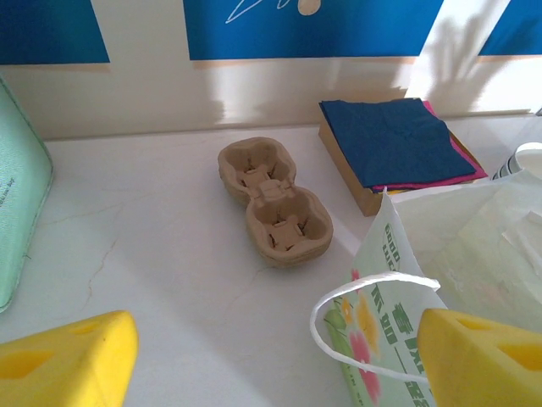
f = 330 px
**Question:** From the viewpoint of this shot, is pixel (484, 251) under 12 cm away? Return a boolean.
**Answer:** False

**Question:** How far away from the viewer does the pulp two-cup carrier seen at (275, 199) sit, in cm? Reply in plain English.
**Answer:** The depth of the pulp two-cup carrier seen at (275, 199) is 46 cm.

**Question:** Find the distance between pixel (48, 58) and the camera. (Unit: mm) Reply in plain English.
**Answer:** Pixel (48, 58) sits 503 mm from the camera.

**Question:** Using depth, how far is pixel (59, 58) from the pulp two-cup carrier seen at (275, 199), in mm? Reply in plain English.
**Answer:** The distance separating pixel (59, 58) and the pulp two-cup carrier seen at (275, 199) is roughly 399 mm.

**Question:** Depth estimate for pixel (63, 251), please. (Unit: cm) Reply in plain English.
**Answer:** Pixel (63, 251) lies at roughly 46 cm from the camera.

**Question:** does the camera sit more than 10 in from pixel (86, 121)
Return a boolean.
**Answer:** True

